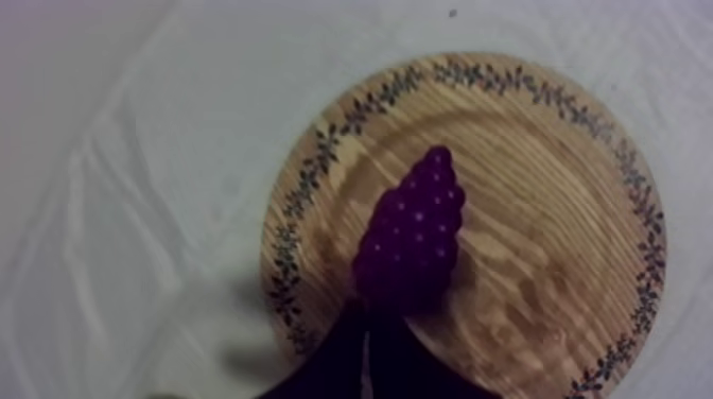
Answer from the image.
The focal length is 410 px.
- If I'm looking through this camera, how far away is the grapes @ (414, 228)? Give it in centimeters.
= 31.4
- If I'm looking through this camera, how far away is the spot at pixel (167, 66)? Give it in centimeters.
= 39.3
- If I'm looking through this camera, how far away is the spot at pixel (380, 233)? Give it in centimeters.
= 32.2
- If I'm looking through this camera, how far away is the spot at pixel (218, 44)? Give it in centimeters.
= 38.5
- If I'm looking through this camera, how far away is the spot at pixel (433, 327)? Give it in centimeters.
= 30.9
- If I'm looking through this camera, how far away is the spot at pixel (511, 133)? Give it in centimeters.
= 30.8
